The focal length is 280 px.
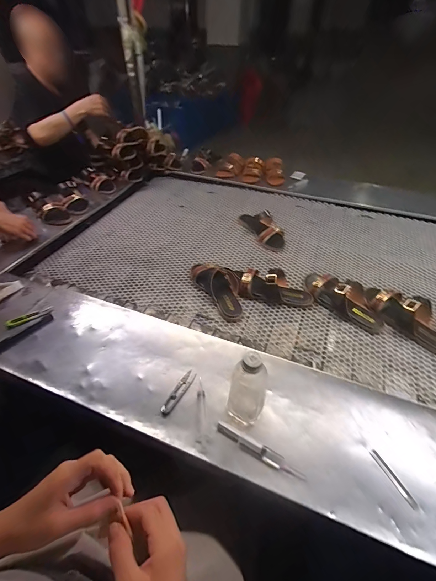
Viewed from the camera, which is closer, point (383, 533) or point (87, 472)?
point (87, 472)

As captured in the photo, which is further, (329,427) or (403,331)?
(403,331)

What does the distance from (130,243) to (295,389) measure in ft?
2.462

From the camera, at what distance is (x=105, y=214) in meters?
1.162

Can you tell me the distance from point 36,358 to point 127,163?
100.3 cm

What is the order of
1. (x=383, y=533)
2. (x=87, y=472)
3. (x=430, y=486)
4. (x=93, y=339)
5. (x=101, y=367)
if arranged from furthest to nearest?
(x=93, y=339)
(x=101, y=367)
(x=430, y=486)
(x=383, y=533)
(x=87, y=472)

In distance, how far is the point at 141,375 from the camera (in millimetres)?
596

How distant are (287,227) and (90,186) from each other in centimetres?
86.2

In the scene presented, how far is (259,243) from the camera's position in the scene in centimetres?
96.8

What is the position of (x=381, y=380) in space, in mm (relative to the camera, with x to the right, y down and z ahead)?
(360, 197, 619)

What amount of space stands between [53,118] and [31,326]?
931mm

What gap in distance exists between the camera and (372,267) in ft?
2.961

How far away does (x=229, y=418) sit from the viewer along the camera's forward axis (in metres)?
0.532

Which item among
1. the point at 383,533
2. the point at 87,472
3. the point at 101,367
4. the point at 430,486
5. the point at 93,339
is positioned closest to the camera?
the point at 87,472

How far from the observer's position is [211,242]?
100.2 centimetres

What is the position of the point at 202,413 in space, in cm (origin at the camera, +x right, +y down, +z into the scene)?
(-2.9, 23.3, 53.3)

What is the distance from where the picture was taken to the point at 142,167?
4.352 feet

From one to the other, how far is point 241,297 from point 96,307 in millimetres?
386

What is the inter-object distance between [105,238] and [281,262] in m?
0.643

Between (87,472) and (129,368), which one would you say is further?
(129,368)

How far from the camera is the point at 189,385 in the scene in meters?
0.577

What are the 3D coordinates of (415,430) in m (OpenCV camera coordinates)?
(0.360, 0.255, 0.513)

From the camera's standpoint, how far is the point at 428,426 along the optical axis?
519mm
